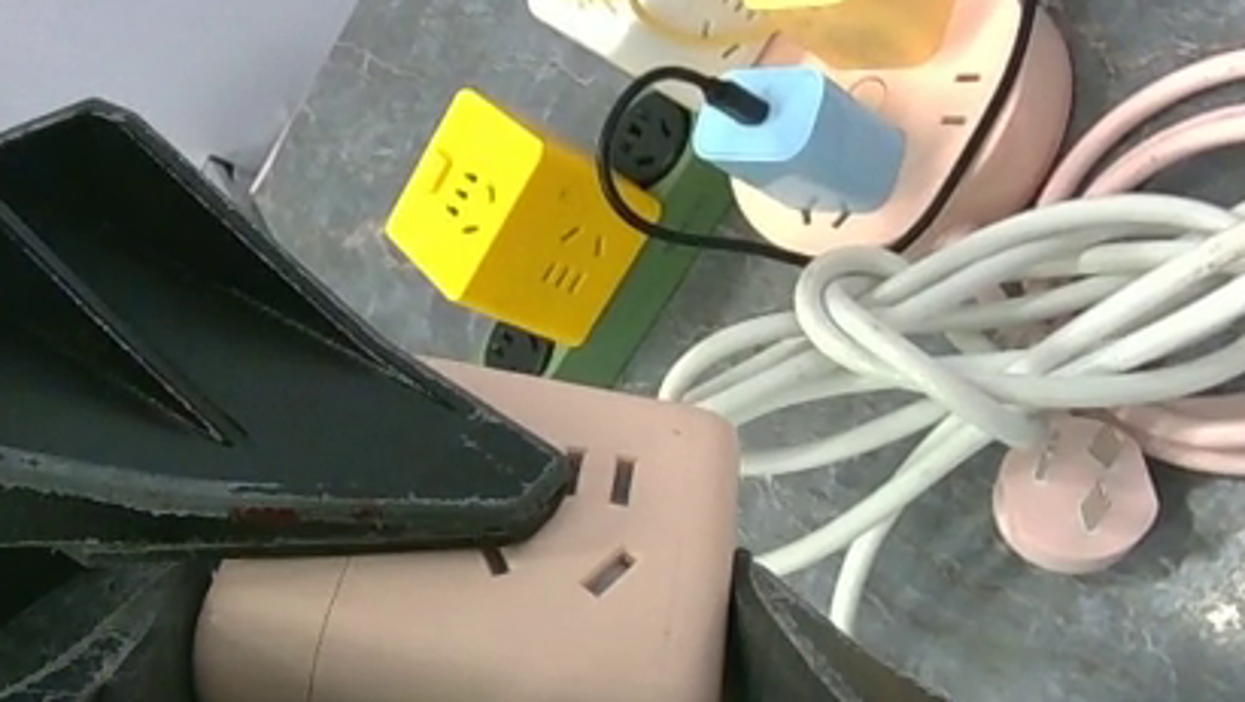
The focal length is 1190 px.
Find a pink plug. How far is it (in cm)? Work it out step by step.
Position in the image: (1073, 496)
Edge pixels: (1011, 548), (1137, 448)
Apparent span = sqrt((1137 - 1011)**2 + (548 - 448)**2) = 161 px
True span ~ 3.8 cm
Depth = focal length * true span / apparent span = 1190 * 3.8 / 161 = 28.1 cm
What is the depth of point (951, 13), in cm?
33.9
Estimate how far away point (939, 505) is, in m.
0.34
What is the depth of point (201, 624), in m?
0.13
